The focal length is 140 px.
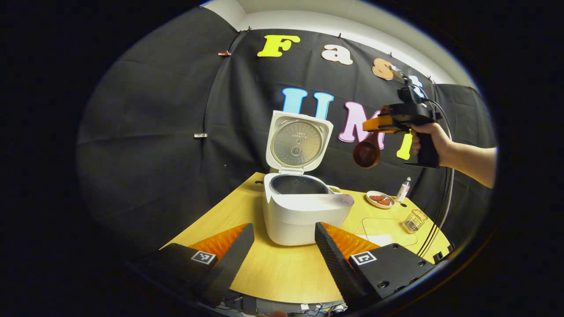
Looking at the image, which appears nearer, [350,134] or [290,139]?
[290,139]

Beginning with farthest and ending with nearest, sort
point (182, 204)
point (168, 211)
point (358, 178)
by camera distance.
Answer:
point (358, 178) → point (182, 204) → point (168, 211)

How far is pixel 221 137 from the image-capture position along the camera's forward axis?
34.59 inches

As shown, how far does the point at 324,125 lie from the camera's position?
1.658 feet

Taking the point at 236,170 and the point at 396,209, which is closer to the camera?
the point at 396,209

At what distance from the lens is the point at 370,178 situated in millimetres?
855

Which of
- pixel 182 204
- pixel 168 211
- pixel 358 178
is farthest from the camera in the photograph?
pixel 358 178

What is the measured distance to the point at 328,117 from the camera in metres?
0.814

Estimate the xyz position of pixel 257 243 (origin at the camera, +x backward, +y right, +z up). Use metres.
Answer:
(-0.338, -0.075, -0.268)

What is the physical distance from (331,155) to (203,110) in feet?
2.947

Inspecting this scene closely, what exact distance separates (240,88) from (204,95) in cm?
24.5

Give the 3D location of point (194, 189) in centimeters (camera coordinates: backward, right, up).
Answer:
(-82.0, -62.1, -22.2)

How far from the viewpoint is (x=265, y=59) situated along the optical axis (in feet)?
2.382

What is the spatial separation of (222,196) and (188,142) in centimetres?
52.4

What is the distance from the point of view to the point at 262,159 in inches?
36.62

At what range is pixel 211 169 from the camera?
0.906 meters

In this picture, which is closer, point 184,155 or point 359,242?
point 359,242

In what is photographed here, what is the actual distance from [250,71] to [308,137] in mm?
721

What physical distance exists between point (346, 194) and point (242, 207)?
1.246 feet

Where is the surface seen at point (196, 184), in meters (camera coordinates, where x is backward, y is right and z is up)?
(-0.837, -0.608, -0.178)

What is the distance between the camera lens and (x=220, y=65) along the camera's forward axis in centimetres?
70.8

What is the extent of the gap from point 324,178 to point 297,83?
2.414 feet

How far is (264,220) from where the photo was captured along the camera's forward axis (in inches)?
17.90
